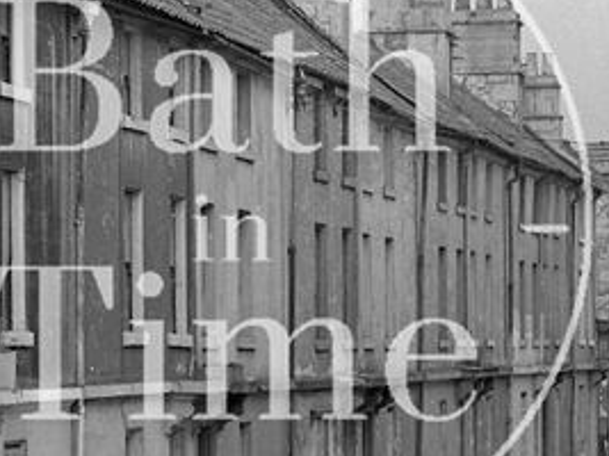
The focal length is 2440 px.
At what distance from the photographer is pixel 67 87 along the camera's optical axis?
3036 cm

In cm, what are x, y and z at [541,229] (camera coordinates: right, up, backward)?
(626, -3, -6472)

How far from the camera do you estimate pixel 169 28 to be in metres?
34.1

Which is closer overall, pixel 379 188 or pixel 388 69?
pixel 379 188

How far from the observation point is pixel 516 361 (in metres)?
60.4

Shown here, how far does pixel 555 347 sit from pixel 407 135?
17.8 metres

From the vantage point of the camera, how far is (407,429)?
160 feet

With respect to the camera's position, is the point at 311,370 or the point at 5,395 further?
the point at 311,370

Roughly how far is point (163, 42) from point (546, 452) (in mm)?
31926

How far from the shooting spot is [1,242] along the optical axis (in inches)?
1116

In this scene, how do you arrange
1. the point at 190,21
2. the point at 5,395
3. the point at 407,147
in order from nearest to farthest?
the point at 5,395 < the point at 190,21 < the point at 407,147

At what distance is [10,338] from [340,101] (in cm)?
1659

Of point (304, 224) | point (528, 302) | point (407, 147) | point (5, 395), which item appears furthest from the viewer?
point (528, 302)

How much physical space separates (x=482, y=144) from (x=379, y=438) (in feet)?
33.8

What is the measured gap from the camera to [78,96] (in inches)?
1208

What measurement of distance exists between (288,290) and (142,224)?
7.54 metres

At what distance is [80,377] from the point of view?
100.0 feet

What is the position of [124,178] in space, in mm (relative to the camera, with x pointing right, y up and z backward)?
(-2390, 651, -32388)

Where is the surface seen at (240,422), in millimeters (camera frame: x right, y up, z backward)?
(-973, -2974, -37242)

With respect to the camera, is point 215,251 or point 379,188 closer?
point 215,251

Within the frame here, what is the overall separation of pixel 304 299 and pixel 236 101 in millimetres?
4951

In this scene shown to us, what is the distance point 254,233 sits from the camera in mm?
38432

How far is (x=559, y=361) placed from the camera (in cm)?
6533
